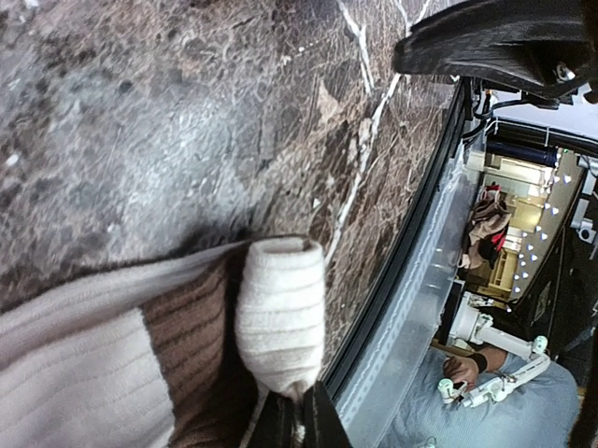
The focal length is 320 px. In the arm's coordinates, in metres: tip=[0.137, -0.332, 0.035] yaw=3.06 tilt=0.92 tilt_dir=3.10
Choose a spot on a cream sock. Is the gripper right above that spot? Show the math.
Cream sock: at (280, 313)
Where the gripper would land: (241, 359)
Gap right in the image ≈ -0.003 m
Gap up in the image ≈ 0.033 m
Image right, in the arm's axes = (cos(yaw), sin(yaw)) = (cos(3.06), sin(3.06)) = (-0.997, 0.082)
Image up, in the arm's axes = (-sin(yaw), cos(yaw)) = (-0.082, -0.997)
Move = gap right × image right + gap up × image up = -0.003 × (-0.997, 0.082) + 0.033 × (-0.082, -0.997) = (0.000, -0.033) m
Goal = tip + move = (0.137, -0.332) + (0.000, -0.033) = (0.137, -0.365) m
Length of the move = √(0.000² + (-0.033)²) = 0.033 m
Lined up (within 0.02 m)? 0.033 ≥ 0.02, so no
